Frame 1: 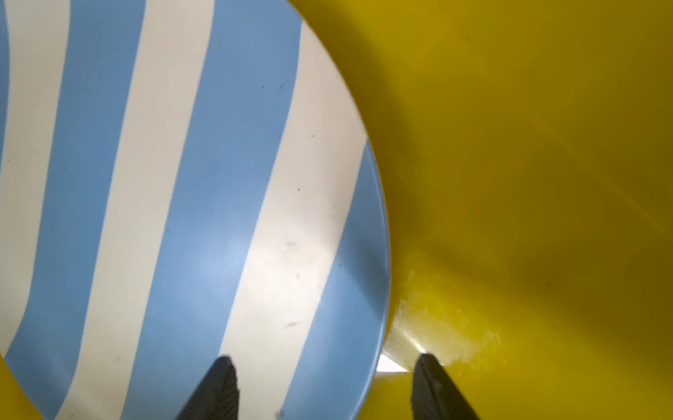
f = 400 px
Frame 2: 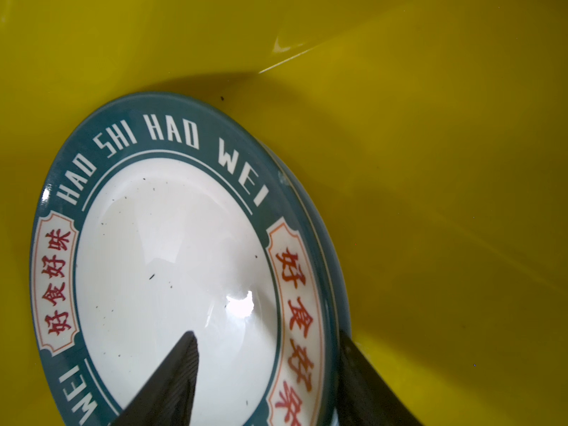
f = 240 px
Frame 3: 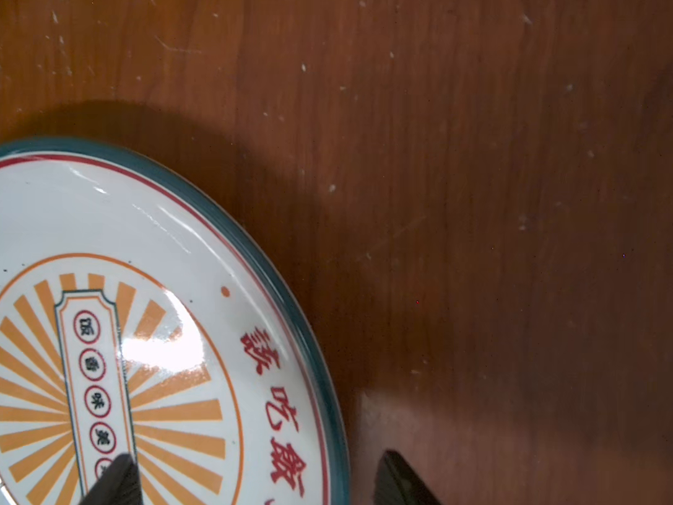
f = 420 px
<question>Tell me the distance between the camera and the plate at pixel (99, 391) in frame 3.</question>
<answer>That's 0.145 m.</answer>
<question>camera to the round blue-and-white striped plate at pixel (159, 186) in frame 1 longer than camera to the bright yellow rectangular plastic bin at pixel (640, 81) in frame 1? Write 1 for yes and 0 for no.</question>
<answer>1</answer>
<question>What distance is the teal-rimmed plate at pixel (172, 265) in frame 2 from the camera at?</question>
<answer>That's 0.133 m.</answer>
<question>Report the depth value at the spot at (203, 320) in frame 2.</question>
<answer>It's about 0.129 m away.</answer>
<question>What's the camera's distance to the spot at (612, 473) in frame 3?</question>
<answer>The camera is 0.138 m from the spot at (612, 473) in frame 3.</answer>
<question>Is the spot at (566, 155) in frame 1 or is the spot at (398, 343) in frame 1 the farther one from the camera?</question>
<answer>The spot at (398, 343) in frame 1 is deeper.</answer>
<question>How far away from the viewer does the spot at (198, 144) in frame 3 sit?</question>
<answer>Looks like 0.138 m.</answer>
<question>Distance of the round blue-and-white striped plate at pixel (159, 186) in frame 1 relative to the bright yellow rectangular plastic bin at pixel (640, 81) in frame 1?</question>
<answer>About 0.148 m.</answer>
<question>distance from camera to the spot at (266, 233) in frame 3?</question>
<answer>Approximately 0.140 m.</answer>
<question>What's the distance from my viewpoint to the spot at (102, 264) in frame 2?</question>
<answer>It's 0.149 m away.</answer>
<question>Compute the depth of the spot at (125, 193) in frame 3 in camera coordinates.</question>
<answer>0.119 m or so.</answer>
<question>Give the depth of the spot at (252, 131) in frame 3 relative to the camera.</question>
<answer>The camera is 0.135 m from the spot at (252, 131) in frame 3.</answer>
